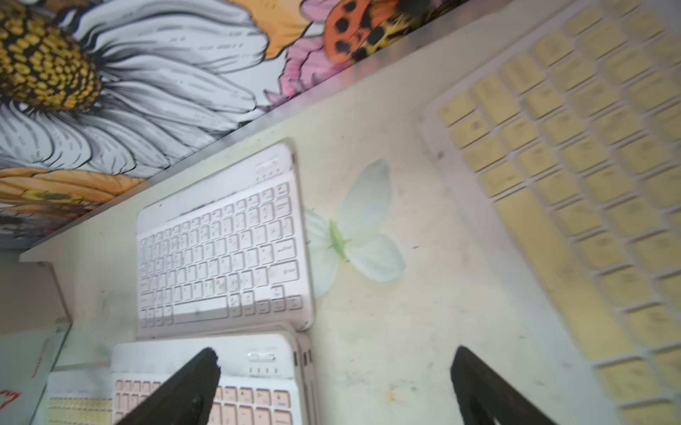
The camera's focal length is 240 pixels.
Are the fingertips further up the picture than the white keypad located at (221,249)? No.
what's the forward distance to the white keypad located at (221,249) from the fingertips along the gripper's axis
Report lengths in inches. 5.6 in from the fingertips.
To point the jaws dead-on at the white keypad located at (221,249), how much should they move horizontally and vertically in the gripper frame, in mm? Move 117 mm to the left and 43 mm down.
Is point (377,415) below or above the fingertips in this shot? Point (377,415) appears below the fingertips in the shot.
